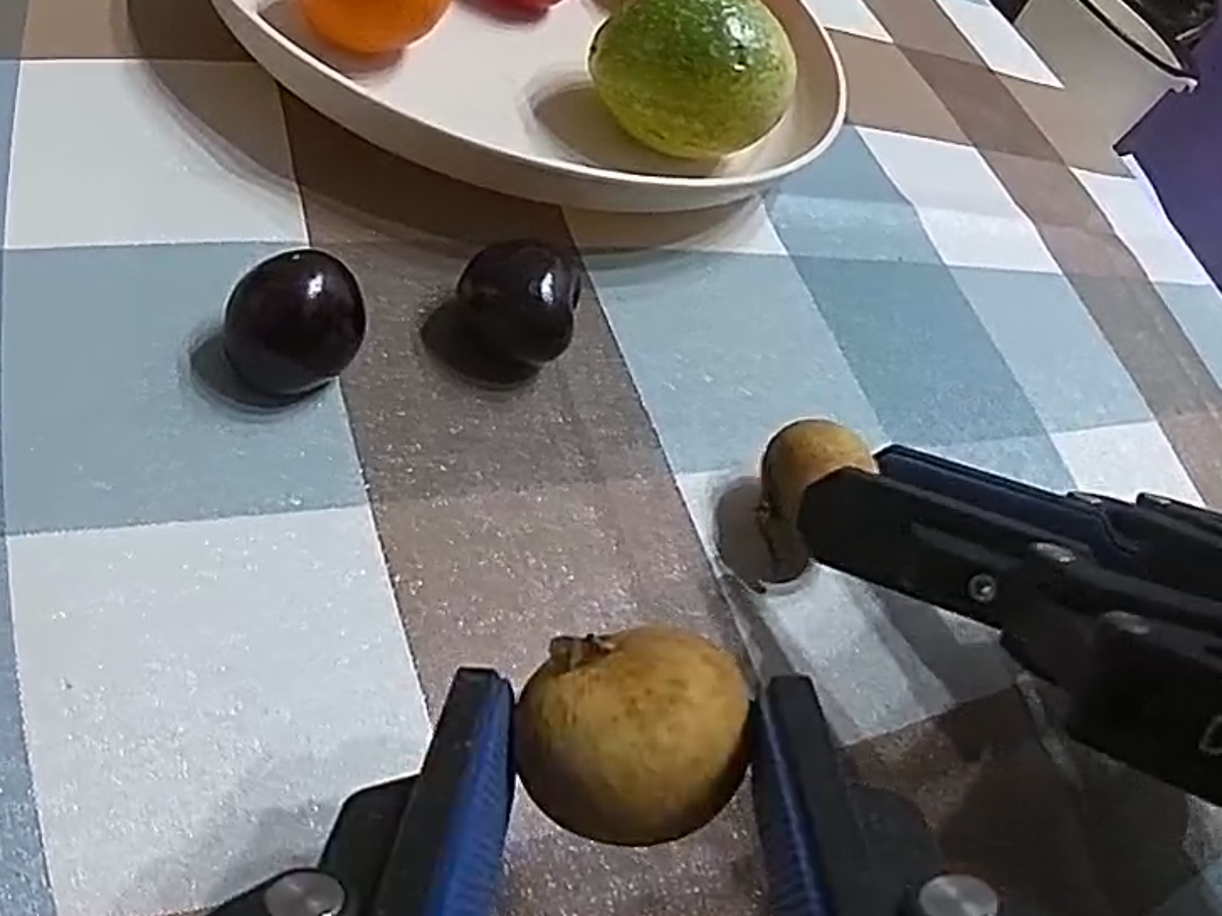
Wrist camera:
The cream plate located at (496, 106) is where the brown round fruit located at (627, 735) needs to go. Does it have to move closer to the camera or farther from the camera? farther
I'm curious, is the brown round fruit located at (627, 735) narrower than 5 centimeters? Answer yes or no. yes
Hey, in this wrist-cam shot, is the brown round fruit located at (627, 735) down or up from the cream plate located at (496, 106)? down
